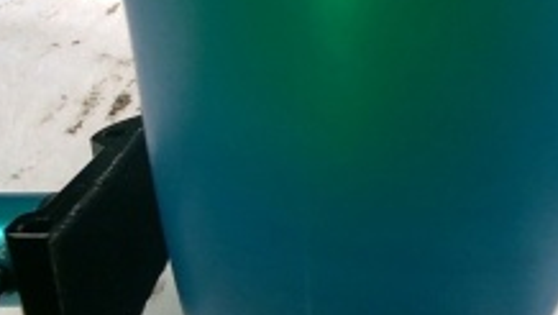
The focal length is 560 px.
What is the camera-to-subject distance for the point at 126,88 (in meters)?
0.200

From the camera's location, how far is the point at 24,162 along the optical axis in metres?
0.182

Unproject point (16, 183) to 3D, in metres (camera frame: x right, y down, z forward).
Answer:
(-0.078, 0.007, 0.177)

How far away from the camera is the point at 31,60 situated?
21.7cm

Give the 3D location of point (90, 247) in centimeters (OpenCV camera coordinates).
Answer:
(-2.4, 1.1, 7.6)

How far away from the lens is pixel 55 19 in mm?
234

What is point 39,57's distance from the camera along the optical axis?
0.217m

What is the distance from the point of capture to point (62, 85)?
205 mm

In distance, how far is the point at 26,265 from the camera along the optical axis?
0.227ft

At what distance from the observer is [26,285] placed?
0.229 feet

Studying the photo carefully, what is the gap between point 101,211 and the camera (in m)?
0.079

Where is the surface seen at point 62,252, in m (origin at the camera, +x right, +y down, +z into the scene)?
(-0.025, 0.011, 0.070)
